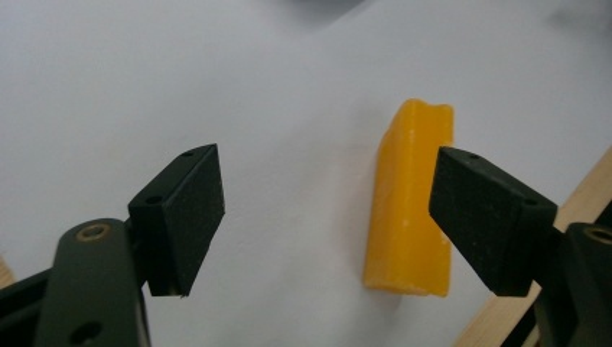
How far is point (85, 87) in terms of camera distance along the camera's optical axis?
9.67 inches

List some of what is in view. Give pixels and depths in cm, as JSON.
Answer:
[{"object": "block", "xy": [413, 203], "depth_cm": 16.1}]

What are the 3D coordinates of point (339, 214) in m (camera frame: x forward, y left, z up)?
(0.224, -0.024, -0.029)

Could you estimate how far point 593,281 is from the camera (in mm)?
55

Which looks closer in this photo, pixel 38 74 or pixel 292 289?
pixel 292 289

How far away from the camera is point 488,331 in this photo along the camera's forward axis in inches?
8.00

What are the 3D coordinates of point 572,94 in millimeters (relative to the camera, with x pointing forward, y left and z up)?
(279, -239, 71)

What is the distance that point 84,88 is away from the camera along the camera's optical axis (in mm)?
245

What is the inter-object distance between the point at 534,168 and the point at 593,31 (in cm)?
17.8

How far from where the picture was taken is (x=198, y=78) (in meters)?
0.26

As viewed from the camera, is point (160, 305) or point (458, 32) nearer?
point (160, 305)

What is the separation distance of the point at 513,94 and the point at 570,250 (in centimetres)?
26.0

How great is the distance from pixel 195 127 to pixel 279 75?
8.1 centimetres

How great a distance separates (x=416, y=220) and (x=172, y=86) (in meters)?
0.21

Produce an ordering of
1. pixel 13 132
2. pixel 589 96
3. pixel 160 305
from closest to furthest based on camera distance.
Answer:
pixel 160 305 → pixel 13 132 → pixel 589 96

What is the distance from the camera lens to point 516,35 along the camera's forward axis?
0.974 feet

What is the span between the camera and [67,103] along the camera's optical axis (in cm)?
24.0

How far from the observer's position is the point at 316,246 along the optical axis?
0.21 meters
